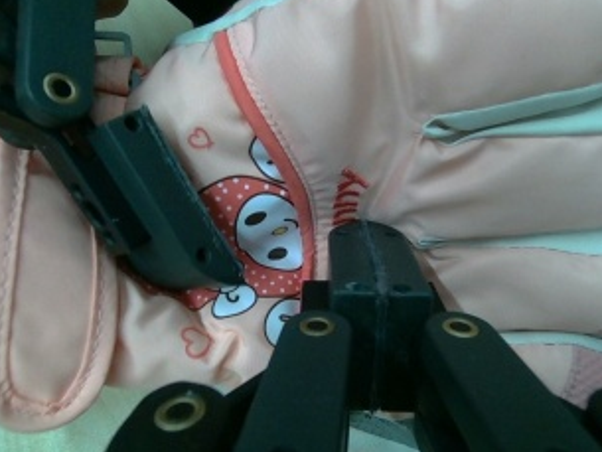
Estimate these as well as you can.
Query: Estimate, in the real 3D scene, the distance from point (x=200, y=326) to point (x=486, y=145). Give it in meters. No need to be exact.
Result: Best guess: 0.09 m.
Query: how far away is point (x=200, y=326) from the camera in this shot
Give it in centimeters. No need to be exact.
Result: I'd say 12 cm.
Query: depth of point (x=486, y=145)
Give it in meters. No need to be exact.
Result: Somewhere near 0.09 m.
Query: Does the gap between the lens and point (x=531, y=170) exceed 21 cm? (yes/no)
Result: no
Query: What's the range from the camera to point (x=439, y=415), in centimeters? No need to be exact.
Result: 7 cm.
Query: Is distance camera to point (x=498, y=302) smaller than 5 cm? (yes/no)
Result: no
